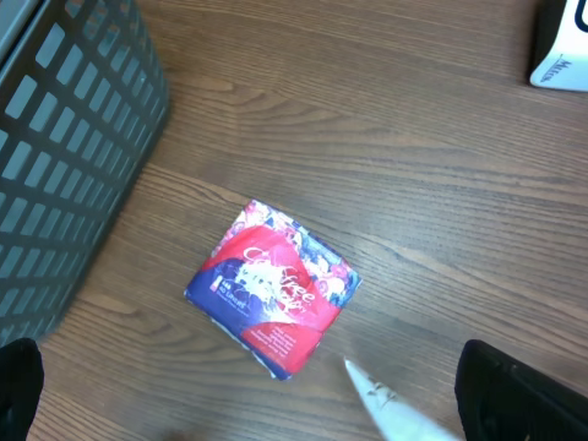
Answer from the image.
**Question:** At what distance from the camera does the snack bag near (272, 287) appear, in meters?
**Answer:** 0.369

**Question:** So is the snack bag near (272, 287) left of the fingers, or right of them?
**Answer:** right

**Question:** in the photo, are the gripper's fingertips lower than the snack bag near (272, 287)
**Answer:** yes

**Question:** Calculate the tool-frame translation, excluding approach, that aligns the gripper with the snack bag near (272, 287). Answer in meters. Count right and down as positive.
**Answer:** [0.028, 0.145]

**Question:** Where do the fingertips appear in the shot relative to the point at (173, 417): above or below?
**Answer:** above

